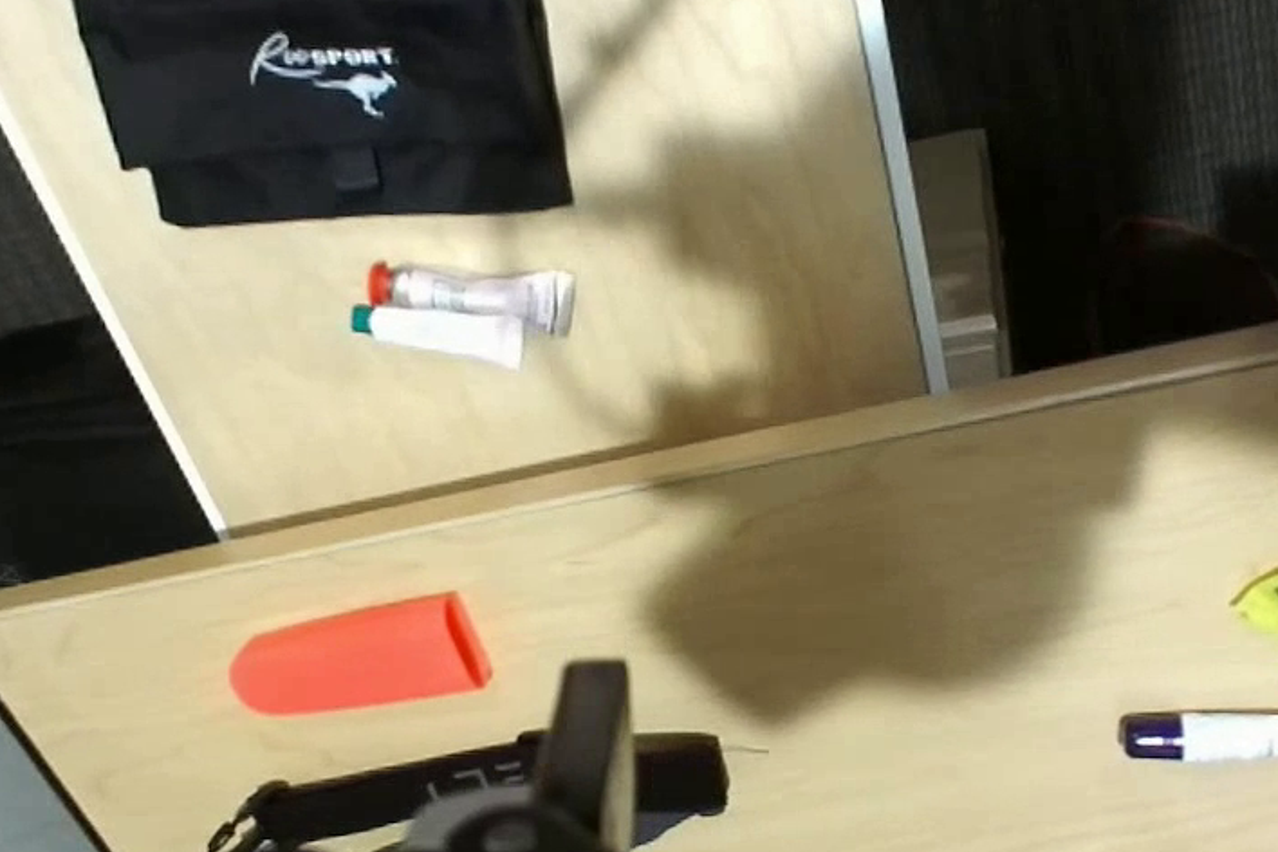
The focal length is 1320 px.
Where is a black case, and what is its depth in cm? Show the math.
Location: (318, 55)
Opposite edges: (97, 82), (550, 62)
Size in the image = √((550 - 97)² + (82 - 62)²) = 453 px
Actual size ≈ 17.0 cm
Distance = focal length × actual size / size in the image = 1320 × 17.0 / 453 = 49.5 cm
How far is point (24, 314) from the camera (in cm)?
135.4
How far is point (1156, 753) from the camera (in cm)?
52.5
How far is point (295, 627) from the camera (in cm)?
54.7
